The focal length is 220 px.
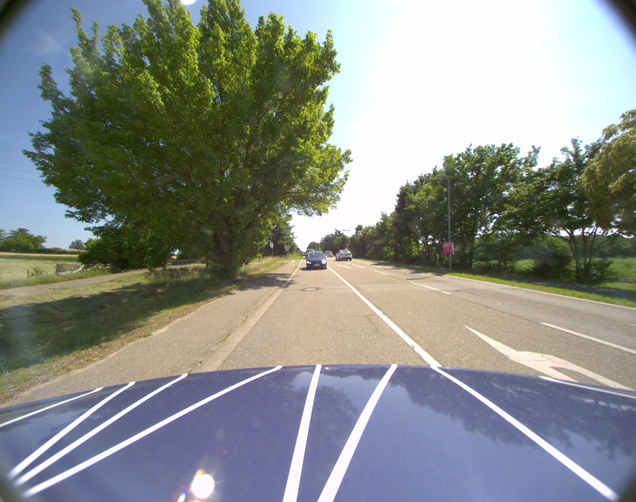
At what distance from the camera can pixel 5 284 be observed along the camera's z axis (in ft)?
63.1

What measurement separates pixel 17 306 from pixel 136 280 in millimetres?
7240

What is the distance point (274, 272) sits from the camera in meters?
17.3

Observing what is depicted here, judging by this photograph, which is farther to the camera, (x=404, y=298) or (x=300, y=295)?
(x=300, y=295)

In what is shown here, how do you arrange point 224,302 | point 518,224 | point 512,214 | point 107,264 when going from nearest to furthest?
point 224,302, point 512,214, point 518,224, point 107,264

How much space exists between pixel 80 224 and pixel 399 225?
1152 inches

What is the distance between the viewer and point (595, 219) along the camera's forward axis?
9.81 metres

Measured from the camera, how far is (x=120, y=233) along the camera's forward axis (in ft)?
33.8

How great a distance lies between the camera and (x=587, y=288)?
34.8 feet

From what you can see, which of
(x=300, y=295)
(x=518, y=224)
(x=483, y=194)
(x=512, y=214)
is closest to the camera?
(x=300, y=295)

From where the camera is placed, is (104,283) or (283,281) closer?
(283,281)

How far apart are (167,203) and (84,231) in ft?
15.8

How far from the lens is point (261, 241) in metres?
18.3

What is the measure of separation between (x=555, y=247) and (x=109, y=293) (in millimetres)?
31750

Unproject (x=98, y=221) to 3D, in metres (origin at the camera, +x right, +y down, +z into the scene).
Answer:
(-10.47, -1.51, 10.59)

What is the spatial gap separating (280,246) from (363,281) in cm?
3815

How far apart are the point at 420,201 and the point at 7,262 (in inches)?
3831

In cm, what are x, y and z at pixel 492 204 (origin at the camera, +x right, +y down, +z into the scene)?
(1318, -371, 1696)

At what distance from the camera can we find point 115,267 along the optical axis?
91.6 ft

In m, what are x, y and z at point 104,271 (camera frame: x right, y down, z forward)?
(-24.04, 2.05, 24.95)

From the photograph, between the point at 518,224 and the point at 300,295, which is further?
the point at 518,224

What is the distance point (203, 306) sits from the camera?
22.2ft

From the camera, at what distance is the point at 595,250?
12.2 m
